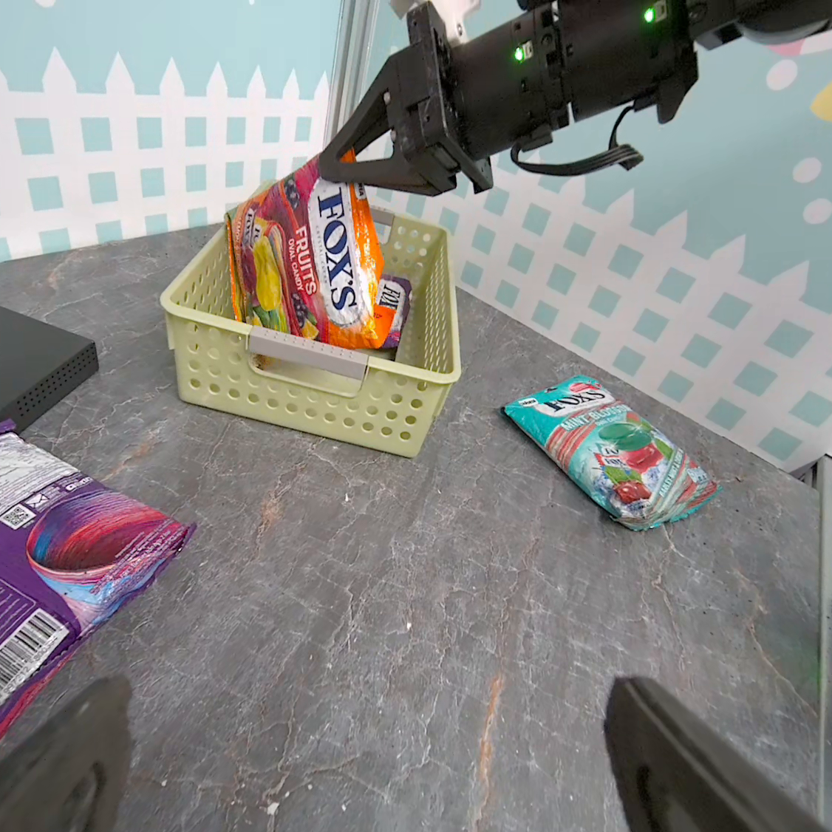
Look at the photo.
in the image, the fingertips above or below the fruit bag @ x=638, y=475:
below
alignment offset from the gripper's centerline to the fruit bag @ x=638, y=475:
right by 22 centimeters and down by 12 centimeters
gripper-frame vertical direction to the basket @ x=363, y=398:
down
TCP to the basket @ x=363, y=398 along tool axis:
26 centimeters
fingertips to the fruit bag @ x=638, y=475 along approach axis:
28 centimeters
